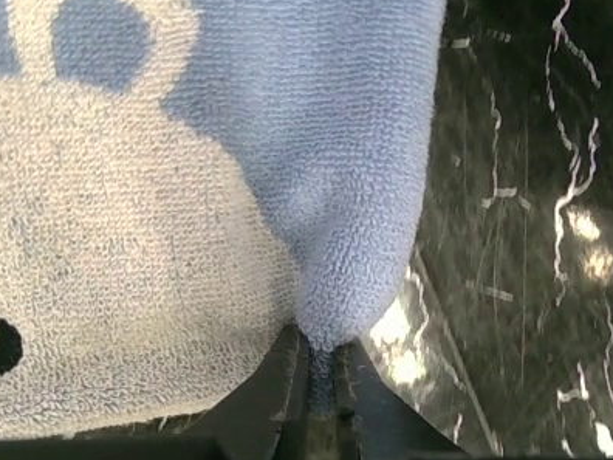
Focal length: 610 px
Q1. How far does the light blue towel located at (146, 81) sit from the surface at (22, 58) in cm? (Use "None" if it's out of view.)
A1. 2.5 cm

Q2. how far away is the surface at (98, 180) from the camera in this shot
Report lengths in cm.
A2. 13.1 cm

Q3. Measure how far the surface at (152, 405) and the surface at (435, 327) are from each other. Report lengths in cm.
A3. 7.6 cm

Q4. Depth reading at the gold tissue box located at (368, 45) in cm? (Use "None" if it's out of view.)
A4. None

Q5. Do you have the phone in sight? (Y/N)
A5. N

